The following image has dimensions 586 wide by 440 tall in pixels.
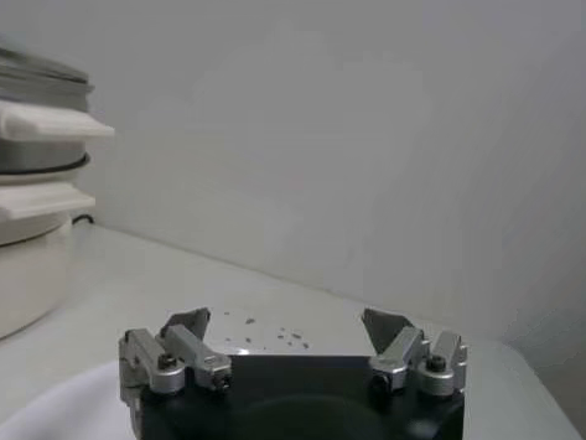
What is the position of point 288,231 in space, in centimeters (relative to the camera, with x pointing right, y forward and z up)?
(-0.9, 60.0, -1.7)

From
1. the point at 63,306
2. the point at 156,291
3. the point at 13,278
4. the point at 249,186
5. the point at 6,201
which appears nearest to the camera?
the point at 6,201

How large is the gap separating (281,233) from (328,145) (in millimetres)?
144

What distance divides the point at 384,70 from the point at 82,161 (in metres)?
0.384

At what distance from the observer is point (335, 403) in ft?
0.458

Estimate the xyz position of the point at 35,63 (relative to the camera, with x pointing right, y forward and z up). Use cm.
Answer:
(-19.0, 28.6, 11.5)

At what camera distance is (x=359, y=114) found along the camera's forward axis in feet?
1.807

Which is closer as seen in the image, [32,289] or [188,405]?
[188,405]

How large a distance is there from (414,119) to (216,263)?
34.6 centimetres

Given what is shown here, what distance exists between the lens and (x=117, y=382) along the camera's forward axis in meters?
0.292

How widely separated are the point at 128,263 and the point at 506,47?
554 millimetres

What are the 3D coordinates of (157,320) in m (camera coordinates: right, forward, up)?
(-0.144, 0.422, -0.107)

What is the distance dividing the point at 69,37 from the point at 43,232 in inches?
16.50

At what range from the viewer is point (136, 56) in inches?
23.42

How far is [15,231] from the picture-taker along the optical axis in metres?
0.307

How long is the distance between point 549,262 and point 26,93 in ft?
1.990

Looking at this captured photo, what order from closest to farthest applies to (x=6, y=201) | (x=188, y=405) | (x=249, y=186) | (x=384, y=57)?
(x=188, y=405) < (x=6, y=201) < (x=384, y=57) < (x=249, y=186)

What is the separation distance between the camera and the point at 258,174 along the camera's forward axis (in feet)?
1.942

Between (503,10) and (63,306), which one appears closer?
(63,306)

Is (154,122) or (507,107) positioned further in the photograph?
(154,122)

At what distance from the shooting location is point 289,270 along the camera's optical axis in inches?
24.08

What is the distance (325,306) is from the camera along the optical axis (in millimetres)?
553

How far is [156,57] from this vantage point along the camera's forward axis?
59.0cm
